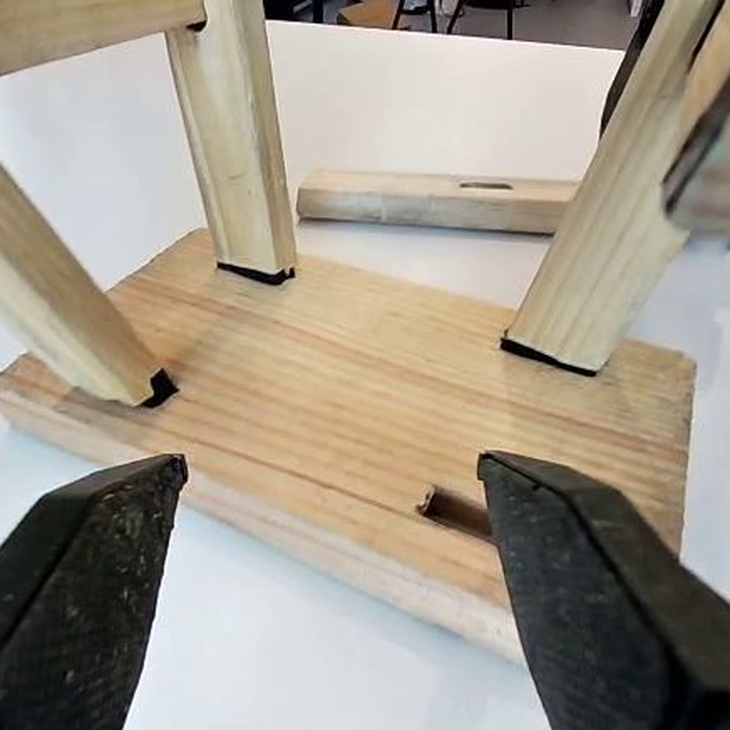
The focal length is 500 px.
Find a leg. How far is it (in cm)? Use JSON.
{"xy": [221, 62], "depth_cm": 18.3}
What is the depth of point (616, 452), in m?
0.170
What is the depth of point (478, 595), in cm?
13.7
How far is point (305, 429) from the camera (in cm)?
17.6
